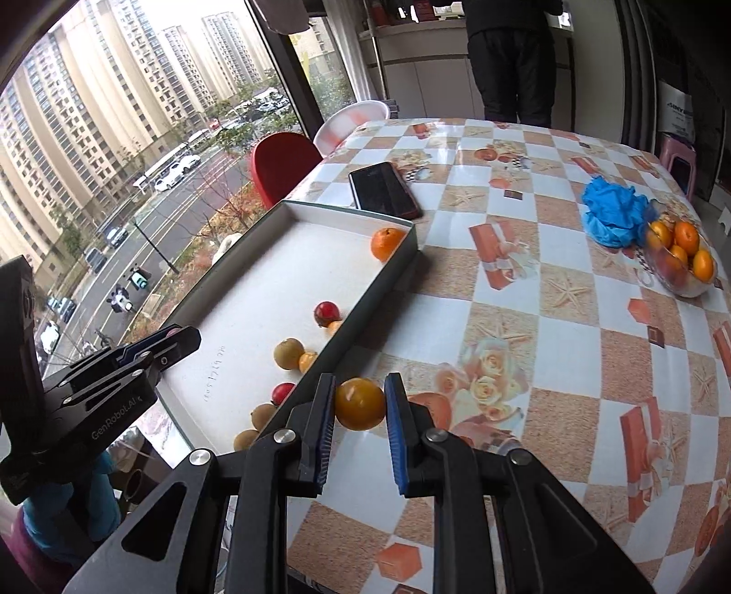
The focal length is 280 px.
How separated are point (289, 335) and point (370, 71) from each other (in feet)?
5.401

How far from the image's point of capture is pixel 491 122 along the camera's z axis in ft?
1.494

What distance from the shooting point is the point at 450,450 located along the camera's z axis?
6.9 cm

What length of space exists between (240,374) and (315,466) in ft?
0.689

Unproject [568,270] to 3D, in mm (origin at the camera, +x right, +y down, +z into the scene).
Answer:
(208, -41, 220)

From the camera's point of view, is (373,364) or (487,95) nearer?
(373,364)

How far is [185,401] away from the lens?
9.77 inches

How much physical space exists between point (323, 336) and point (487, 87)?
1.297 meters

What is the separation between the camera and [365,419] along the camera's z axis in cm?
10.5

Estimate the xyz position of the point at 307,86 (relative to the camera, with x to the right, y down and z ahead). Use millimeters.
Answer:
(-244, -1076, 1004)

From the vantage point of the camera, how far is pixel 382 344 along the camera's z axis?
0.235 meters

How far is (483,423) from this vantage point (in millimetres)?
174

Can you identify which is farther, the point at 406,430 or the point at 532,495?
the point at 406,430

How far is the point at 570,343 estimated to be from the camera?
18.2 cm

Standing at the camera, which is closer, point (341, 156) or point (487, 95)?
point (341, 156)

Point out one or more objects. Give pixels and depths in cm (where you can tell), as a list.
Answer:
- crumpled blue glove (615, 217)
- yellow-orange fruit (360, 403): 10.5 cm

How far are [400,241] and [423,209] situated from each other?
110mm

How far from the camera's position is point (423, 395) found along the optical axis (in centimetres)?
20.0
